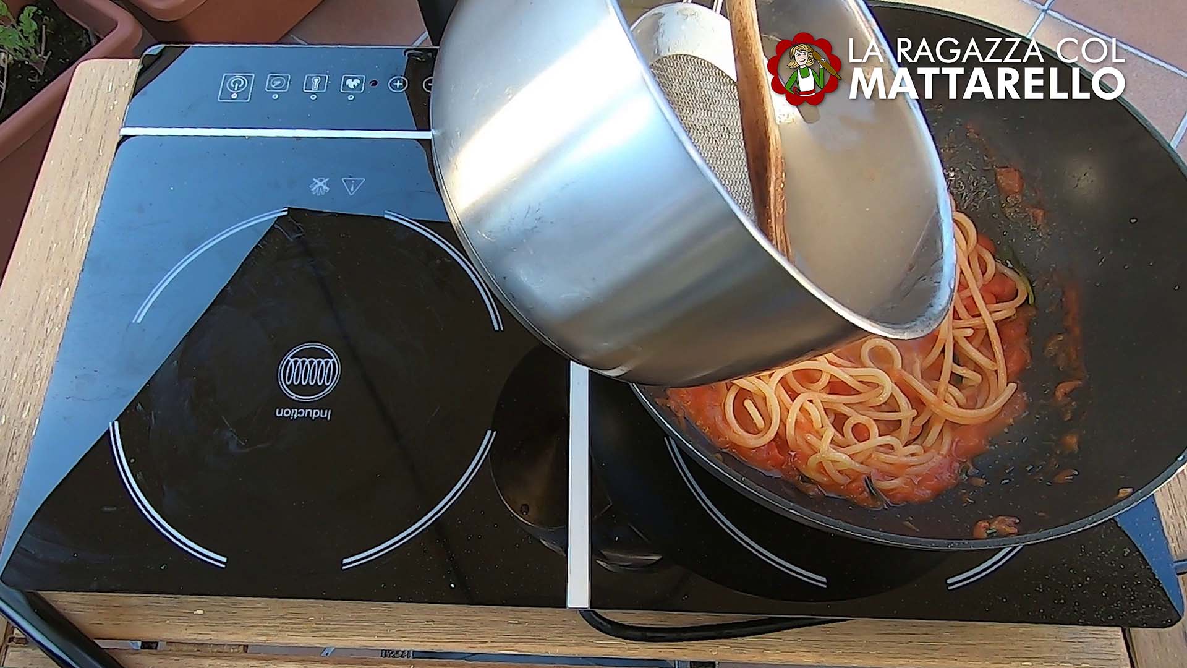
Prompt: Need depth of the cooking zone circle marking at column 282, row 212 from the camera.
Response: 25.5 inches.

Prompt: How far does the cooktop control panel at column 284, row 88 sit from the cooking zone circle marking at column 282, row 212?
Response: 3.3 inches.

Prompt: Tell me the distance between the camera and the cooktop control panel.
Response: 26.7 inches.

